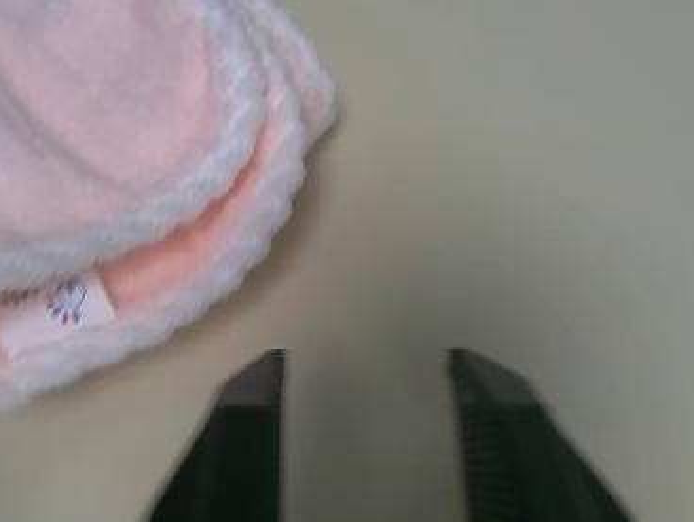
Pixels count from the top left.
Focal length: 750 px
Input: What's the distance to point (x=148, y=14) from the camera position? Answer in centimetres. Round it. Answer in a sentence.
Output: The depth is 19cm.
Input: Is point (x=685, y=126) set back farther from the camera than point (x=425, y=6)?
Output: No
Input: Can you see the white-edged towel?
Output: Yes
